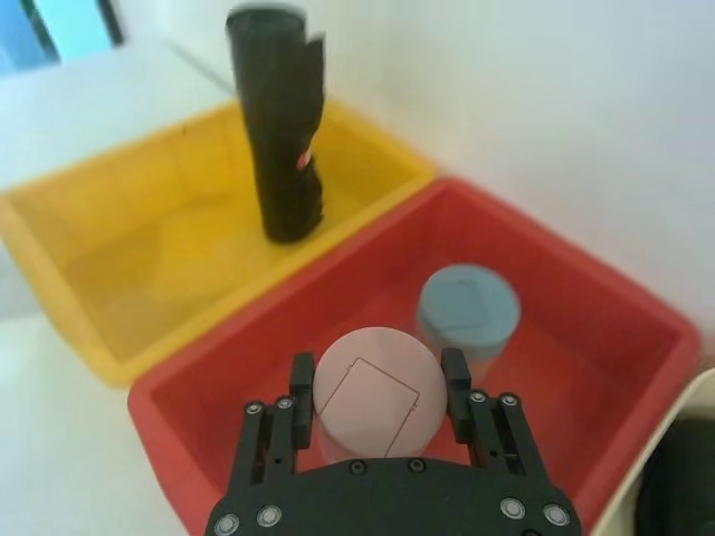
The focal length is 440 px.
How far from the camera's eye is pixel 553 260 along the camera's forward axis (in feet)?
1.113

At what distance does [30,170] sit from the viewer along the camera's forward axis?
1.612 ft

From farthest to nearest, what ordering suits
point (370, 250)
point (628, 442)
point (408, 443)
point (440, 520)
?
point (370, 250) > point (628, 442) > point (408, 443) > point (440, 520)

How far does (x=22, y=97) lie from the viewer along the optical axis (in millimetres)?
565

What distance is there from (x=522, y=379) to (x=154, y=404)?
26.2 centimetres

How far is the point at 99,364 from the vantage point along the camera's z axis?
0.274m

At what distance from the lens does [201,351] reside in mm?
272

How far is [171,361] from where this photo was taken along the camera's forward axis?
0.268 metres

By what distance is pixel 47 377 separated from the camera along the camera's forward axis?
0.315 m

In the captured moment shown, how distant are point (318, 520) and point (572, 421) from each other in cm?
28.2

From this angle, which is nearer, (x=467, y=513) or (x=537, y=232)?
(x=467, y=513)

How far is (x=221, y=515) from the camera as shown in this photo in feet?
0.340

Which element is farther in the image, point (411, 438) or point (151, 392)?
point (151, 392)

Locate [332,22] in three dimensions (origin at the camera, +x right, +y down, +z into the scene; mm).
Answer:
(-27, -240, 426)

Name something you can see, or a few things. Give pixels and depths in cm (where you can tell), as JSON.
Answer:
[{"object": "grey-blue cylinder", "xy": [468, 307]}, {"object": "pink cylinder", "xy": [369, 395], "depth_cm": 15.5}]

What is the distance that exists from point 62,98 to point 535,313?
2.061 ft

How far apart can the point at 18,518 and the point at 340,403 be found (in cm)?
25.3

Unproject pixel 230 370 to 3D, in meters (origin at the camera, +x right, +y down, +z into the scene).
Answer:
(-0.086, 0.068, 0.293)
